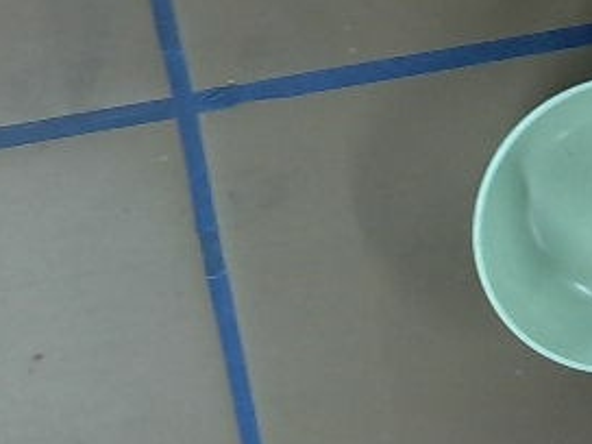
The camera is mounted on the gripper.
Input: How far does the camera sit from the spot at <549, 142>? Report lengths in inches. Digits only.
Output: 18
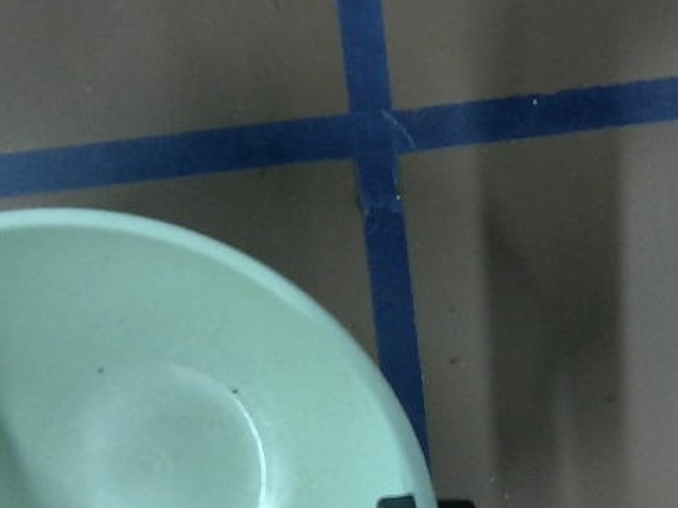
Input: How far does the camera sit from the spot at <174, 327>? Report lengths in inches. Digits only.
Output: 7
